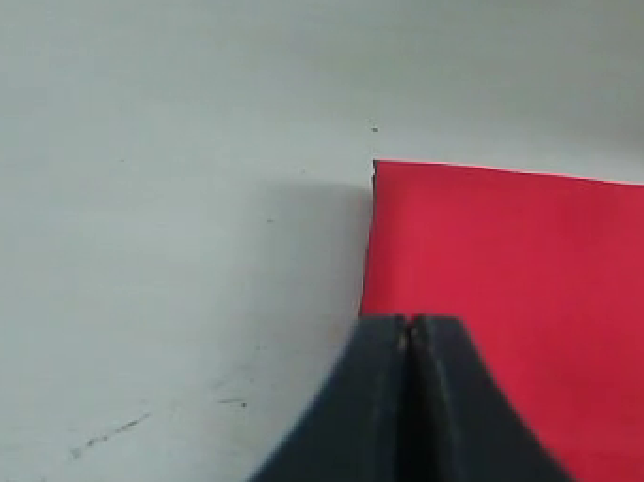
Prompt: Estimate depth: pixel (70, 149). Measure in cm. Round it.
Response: 48 cm.

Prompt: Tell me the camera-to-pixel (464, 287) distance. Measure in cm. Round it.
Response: 38 cm.

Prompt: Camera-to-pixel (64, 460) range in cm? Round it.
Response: 34 cm.

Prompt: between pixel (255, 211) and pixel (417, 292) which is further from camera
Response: Pixel (255, 211).

